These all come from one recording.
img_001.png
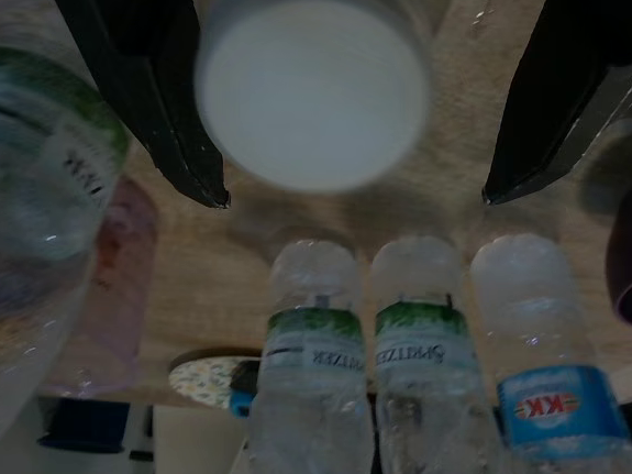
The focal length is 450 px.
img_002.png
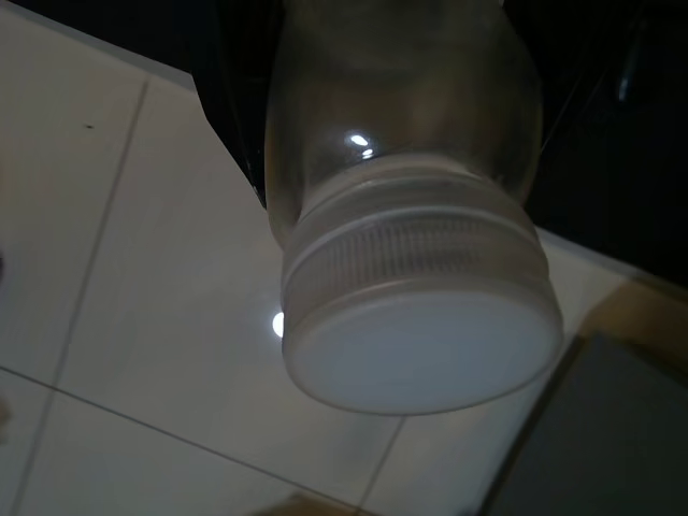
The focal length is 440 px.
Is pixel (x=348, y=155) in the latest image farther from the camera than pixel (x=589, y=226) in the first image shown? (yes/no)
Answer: No
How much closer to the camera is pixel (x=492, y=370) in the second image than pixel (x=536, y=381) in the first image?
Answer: 15.8 centimeters
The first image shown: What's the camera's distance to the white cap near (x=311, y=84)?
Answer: 7.0 centimeters
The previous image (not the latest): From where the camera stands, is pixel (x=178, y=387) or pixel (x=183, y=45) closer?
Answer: Pixel (x=183, y=45)
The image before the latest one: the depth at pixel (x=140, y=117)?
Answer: 7.1 centimeters
